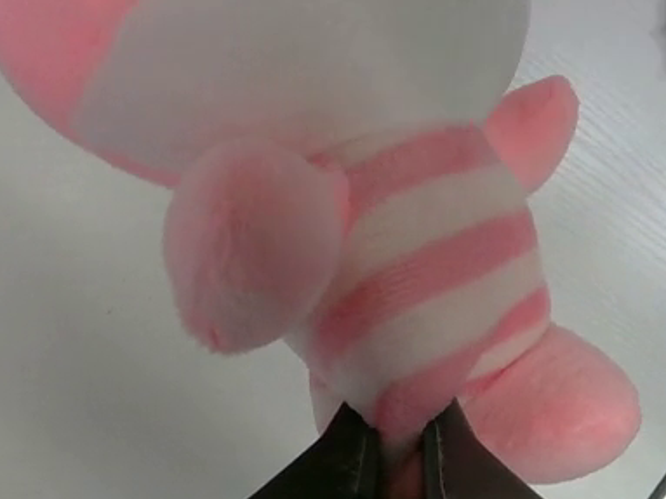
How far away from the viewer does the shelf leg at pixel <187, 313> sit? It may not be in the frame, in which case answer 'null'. null
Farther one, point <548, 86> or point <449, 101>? Point <548, 86>
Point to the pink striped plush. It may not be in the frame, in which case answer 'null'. <409, 242>
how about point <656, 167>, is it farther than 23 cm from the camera Yes
